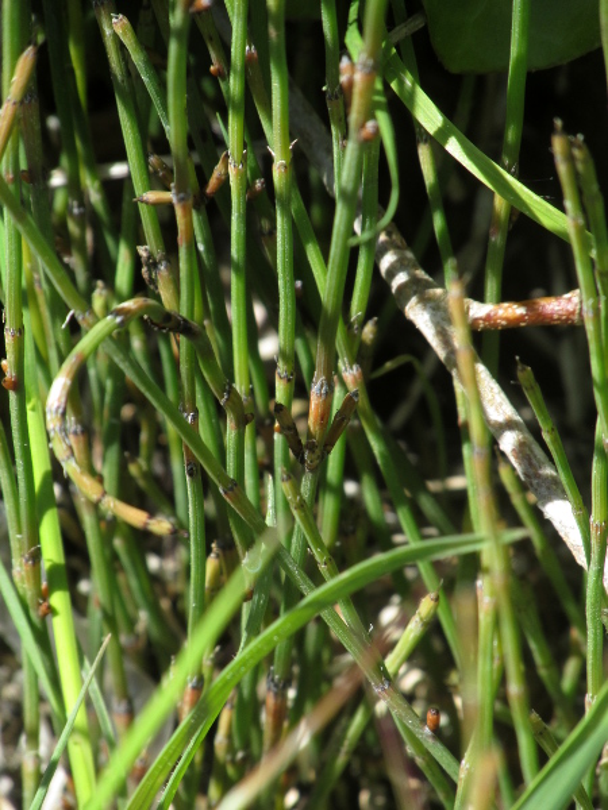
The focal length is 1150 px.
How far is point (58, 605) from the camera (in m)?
0.24
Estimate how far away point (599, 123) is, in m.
0.29
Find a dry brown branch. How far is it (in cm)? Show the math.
Location: (439, 338)
Edges: (293, 87), (605, 585)
Apparent span = sqrt((605 - 293)^2 + (585 - 87)^2) = 588 px
Real span ≈ 11.5 cm
Distance = focal length * real span / apparent span = 1150 * 11.5 / 588 = 22.5 cm
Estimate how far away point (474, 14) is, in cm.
22.7
